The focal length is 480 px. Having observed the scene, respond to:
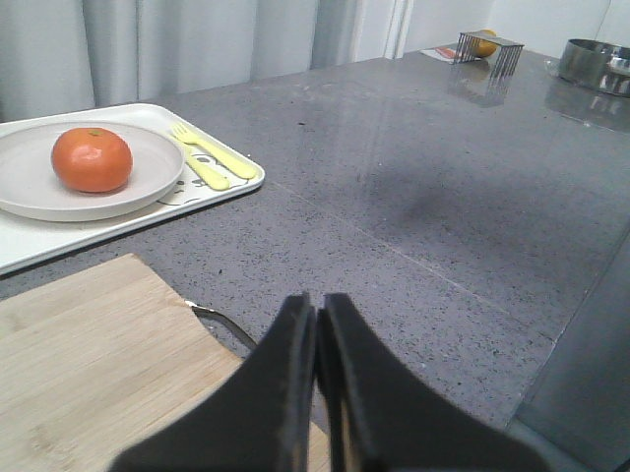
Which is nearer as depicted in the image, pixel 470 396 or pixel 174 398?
pixel 174 398

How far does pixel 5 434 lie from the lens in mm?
260

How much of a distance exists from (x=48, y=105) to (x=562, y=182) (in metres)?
0.715

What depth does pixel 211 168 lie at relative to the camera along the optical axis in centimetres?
56.5

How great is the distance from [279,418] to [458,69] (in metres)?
1.242

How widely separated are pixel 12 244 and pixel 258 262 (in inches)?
8.10

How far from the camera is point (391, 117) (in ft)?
2.707

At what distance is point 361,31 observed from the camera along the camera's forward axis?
1.095 meters

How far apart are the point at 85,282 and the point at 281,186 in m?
0.256

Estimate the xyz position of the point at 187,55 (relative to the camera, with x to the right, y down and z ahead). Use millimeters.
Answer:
(-214, -265, 808)

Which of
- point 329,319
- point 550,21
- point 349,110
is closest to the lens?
point 329,319

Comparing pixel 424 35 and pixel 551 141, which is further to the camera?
pixel 424 35

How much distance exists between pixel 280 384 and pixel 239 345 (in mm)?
285

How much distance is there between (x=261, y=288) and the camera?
0.409m

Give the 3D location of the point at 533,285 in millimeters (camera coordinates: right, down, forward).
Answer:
(208, 69, 466)

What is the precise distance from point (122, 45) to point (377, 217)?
44.5 cm

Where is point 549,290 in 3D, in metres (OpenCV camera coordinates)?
(0.223, 0.073, 0.463)

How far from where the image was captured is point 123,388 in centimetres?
29.4

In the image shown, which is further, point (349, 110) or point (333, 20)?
point (333, 20)

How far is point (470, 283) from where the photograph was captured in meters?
0.454

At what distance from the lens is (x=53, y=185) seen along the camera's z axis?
49.5 centimetres

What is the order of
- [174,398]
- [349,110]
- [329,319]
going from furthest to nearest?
[349,110] → [174,398] → [329,319]

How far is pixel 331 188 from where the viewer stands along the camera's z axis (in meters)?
0.580
